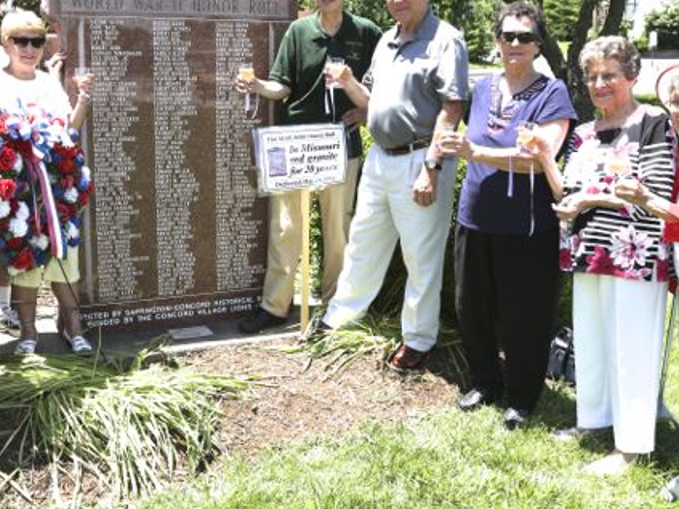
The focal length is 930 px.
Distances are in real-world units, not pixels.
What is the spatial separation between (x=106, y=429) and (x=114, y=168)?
1.86 meters

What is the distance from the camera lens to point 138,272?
5.82 m

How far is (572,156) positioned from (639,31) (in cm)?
4675

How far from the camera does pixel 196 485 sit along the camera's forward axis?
4126mm

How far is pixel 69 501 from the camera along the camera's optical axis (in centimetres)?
395

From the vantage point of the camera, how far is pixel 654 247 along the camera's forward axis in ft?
13.5

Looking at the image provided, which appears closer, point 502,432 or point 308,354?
point 502,432

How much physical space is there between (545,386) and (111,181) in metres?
2.81

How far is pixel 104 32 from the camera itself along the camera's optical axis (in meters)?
5.37

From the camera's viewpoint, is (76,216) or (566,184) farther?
(76,216)

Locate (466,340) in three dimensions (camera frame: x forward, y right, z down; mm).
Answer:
(4952, 665, 449)

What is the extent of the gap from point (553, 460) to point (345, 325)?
1.66 m

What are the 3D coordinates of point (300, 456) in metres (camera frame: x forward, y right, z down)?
(4.38, -0.18, 0.95)

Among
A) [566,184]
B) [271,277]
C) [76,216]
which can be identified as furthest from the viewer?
[271,277]

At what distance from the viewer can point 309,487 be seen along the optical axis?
13.1 feet

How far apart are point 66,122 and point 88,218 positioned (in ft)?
2.57

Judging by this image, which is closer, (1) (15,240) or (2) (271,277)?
(1) (15,240)

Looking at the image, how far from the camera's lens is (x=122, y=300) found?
580cm

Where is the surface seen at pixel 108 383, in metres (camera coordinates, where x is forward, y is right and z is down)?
(4.70, -1.18, 0.66)

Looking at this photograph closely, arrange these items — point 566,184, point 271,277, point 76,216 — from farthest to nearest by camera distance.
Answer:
point 271,277
point 76,216
point 566,184

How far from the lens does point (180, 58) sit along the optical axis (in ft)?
18.6

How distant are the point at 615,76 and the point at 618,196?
1.86 ft

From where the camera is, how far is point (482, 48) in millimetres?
38668
